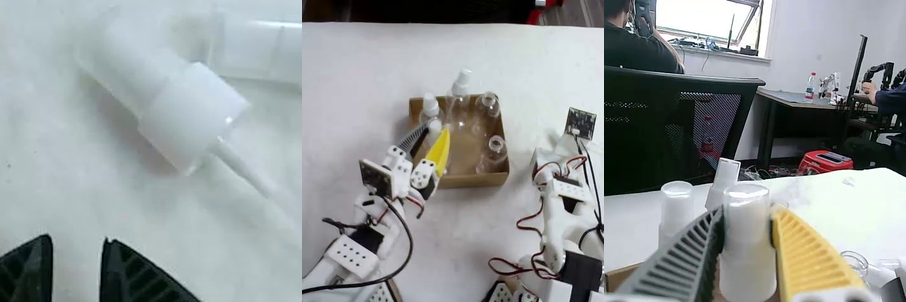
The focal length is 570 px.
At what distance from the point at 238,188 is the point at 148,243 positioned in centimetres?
2.8

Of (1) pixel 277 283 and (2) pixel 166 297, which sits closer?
(2) pixel 166 297

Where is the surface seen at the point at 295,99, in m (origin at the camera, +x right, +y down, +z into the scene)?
(0.038, -0.013, 0.160)

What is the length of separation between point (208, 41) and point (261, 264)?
64mm

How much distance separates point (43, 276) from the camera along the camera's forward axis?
0.12 m

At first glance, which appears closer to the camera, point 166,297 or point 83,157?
point 166,297

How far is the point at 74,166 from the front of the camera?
154mm

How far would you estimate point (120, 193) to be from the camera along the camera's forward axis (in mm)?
152

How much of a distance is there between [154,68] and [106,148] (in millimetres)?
26

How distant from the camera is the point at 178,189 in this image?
6.00 inches

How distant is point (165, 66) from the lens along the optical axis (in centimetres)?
14.4

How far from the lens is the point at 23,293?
0.380 feet

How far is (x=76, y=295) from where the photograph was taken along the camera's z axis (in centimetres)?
14.3

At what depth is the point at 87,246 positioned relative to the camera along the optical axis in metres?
0.15

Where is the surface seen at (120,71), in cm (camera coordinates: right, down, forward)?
(-0.8, -2.0, 14.6)

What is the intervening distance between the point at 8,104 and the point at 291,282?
90mm

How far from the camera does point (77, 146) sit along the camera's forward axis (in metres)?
0.16

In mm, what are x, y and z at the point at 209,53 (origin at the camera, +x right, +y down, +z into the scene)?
(15, -25, 152)

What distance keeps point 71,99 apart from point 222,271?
62mm

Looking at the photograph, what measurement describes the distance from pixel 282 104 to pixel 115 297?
0.238 feet
